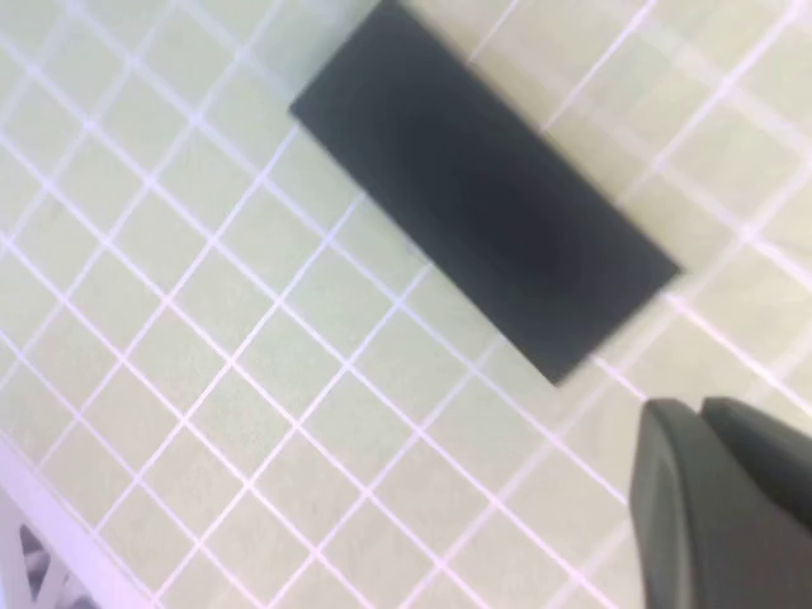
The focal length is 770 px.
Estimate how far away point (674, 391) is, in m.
0.346
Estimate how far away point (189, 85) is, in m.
0.425
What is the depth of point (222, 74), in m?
0.419
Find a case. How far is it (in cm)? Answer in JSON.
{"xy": [490, 189], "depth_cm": 32.2}
